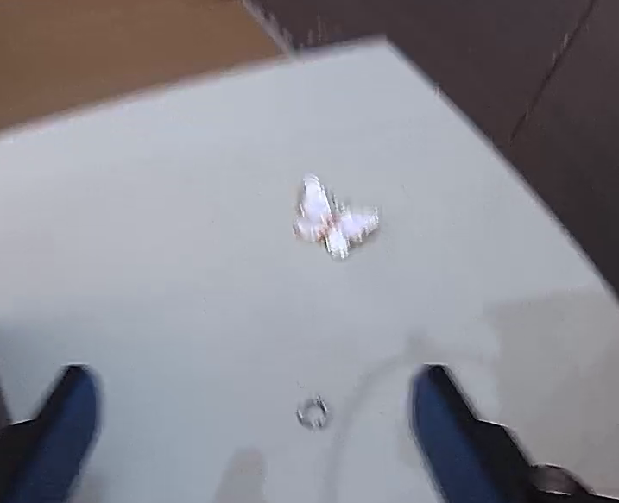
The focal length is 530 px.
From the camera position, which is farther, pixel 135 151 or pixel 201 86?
pixel 201 86

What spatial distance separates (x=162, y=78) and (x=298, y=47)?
295 millimetres

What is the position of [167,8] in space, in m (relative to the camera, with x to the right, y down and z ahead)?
(-0.310, -0.550, 1.079)

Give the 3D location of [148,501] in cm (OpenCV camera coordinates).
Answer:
(-5.7, 9.3, 17.4)

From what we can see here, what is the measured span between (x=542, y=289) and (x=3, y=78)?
0.979 m

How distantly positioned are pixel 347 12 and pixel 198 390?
0.850 metres

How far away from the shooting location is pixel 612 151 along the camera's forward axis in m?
0.573

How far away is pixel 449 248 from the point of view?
27.5cm

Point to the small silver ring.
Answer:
[313, 414]

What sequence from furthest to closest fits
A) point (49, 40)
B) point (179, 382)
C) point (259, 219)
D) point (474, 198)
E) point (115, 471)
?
point (49, 40) → point (474, 198) → point (259, 219) → point (179, 382) → point (115, 471)

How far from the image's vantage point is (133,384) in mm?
197

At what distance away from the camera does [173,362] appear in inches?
8.14

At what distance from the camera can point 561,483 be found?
0.074m

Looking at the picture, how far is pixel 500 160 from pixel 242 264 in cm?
18.6

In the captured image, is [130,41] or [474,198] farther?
[130,41]

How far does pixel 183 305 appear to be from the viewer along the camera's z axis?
0.729 ft

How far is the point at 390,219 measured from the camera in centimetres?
27.6

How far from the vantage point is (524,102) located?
66.2 cm
